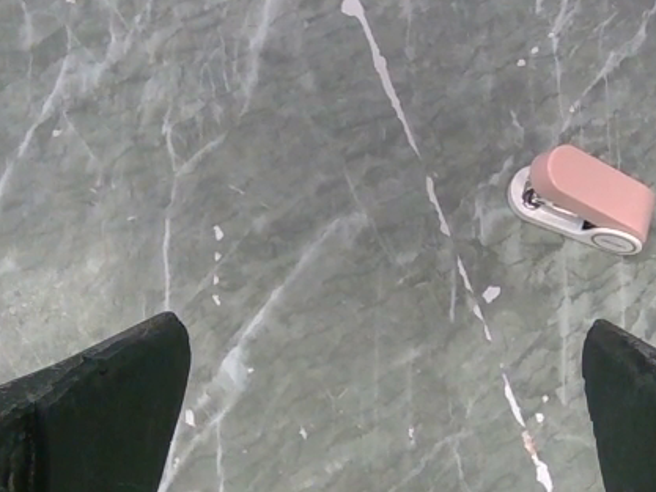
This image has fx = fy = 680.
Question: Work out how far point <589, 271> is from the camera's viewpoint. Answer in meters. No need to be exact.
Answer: That's 0.31 m.

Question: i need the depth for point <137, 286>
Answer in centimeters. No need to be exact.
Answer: About 31 cm.

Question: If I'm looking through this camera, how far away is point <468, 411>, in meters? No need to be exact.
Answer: Roughly 0.30 m.

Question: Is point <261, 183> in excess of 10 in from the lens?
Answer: yes

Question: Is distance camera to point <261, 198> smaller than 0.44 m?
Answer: yes

